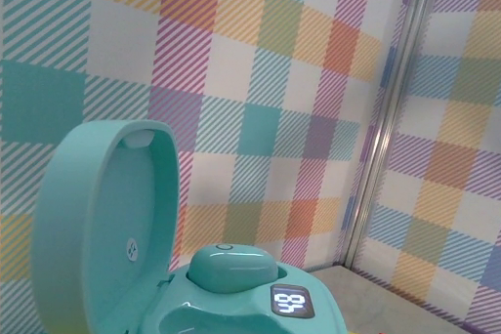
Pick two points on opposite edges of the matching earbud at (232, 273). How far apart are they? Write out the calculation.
Physical size: about 1.1 cm
Edge pixels: (232, 244), (232, 292)
Apparent size = 292 - 244 = 48 px
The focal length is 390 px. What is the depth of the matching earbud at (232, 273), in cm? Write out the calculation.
Distance from the camera = focal length * physical size / apparent size = 390 * 1.1 / 48 = 8.9 cm
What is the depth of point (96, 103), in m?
0.479
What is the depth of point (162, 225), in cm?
9.9
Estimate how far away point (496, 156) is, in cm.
75.8
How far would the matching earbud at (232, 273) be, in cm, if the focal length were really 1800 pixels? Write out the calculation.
Distance from the camera = focal length * physical size / apparent size = 1800 * 1.1 / 48 = 41.3 cm
